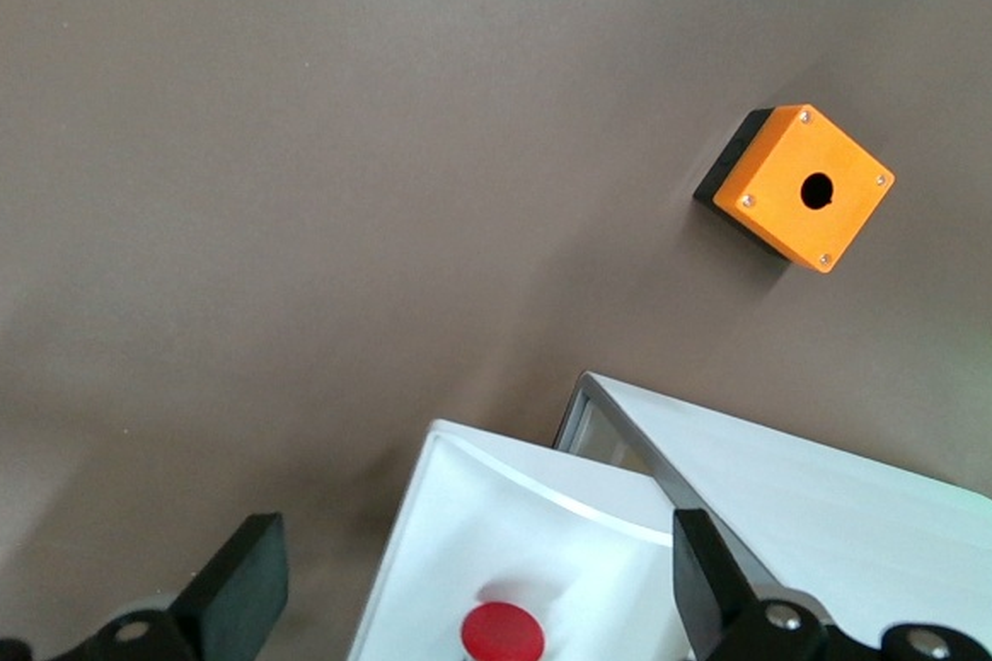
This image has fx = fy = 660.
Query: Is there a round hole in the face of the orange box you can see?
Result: Yes, there is.
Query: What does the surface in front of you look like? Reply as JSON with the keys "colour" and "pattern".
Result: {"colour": "greyish brown", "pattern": "plain"}
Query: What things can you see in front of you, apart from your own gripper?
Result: Orange and black box, white drawer unit, round red object
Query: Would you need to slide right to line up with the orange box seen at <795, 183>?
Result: Yes.
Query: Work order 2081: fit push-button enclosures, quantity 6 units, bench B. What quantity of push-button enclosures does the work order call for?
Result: The work order calls for 6 units.
